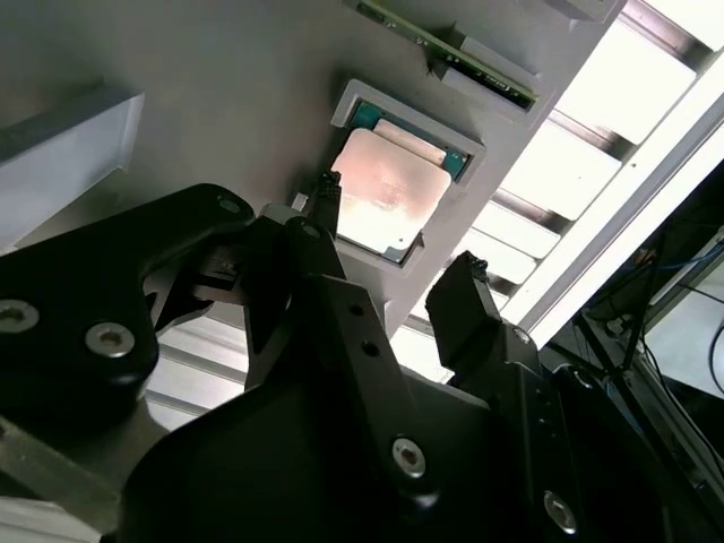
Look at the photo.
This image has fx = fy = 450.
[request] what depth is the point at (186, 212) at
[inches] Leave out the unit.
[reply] 3.8
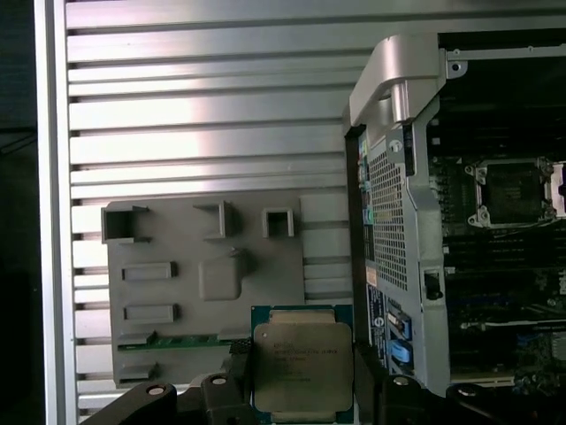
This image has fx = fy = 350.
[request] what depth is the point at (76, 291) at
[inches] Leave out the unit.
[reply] 15.7
